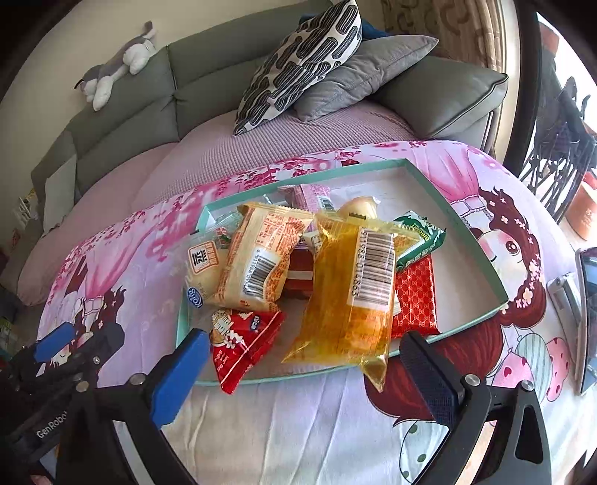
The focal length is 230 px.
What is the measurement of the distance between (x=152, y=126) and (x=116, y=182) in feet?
1.035

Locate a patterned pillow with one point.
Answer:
(299,63)

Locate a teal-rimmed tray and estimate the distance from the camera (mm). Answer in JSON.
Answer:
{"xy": [483, 260], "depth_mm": 168}

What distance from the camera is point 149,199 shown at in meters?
0.434

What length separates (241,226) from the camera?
0.569 feet

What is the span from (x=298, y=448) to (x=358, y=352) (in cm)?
10.1

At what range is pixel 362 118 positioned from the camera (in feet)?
1.376

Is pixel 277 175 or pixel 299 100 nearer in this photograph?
pixel 277 175

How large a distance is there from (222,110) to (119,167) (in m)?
0.540

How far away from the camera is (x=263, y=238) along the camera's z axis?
0.554 ft

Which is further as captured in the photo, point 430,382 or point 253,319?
point 253,319

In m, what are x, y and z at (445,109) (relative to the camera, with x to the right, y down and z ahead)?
(0.292, -0.315, 0.320)

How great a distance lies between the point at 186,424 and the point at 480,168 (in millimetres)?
528

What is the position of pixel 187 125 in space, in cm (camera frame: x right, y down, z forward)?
(-49.1, -58.8, 75.7)

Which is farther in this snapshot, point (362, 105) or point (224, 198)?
point (362, 105)

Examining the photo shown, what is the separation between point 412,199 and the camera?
0.846 ft

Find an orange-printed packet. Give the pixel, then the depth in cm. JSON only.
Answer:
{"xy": [261, 257], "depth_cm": 16.5}

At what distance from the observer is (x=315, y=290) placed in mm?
140

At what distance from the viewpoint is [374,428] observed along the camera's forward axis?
13.3cm

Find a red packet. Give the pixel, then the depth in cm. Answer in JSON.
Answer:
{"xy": [243, 340], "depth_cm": 15.2}

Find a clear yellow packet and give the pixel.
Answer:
(358, 291)

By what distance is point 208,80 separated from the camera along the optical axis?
0.656 m

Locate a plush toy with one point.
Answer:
[116, 63]
